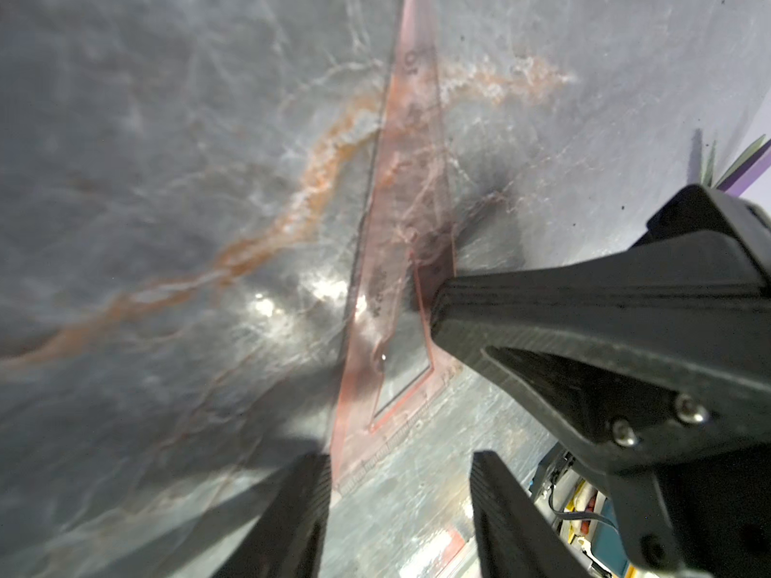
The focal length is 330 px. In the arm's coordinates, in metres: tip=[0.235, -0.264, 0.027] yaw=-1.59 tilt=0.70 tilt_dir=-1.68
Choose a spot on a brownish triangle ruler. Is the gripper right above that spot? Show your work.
Brownish triangle ruler: pixel (407, 201)
Going straight down, the gripper lands at: (362, 431)
Gap right in the image ≈ 0.018 m
Gap up in the image ≈ 0.067 m
Image right, in the arm's axes = (cos(yaw), sin(yaw)) = (cos(-1.59), sin(-1.59)) = (-0.019, -1.000)
Image up, in the arm's axes = (-sin(yaw), cos(yaw)) = (1.000, -0.019)
Move = gap right * image right + gap up * image up = 0.018 * (-0.019, -1.000) + 0.067 * (1.000, -0.019) = (0.067, -0.019) m
New position = tip + move = (0.235, -0.264) + (0.067, -0.019) = (0.302, -0.283) m
Distance to move = sqrt(0.067^2 + (-0.019)^2) = 0.070 m
Lined up (within 0.02 m)? 0.070 >= 0.02, so no
